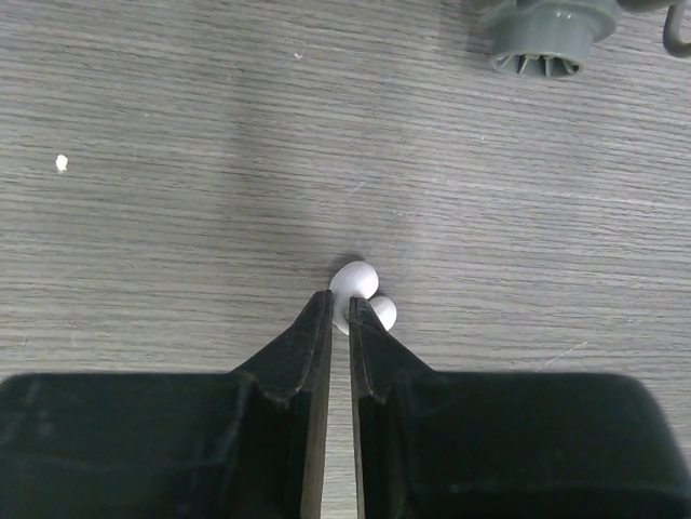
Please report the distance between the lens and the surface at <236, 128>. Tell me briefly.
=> Close to 13.8 cm.
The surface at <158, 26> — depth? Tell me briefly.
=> Estimated at 12.6 cm.
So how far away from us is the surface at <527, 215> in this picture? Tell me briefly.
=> The surface at <527, 215> sits about 16.3 cm away.
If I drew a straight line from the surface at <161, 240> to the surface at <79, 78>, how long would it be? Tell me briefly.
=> Looks like 5.4 cm.
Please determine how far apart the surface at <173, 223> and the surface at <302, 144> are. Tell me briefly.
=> Roughly 5.1 cm in a straight line.
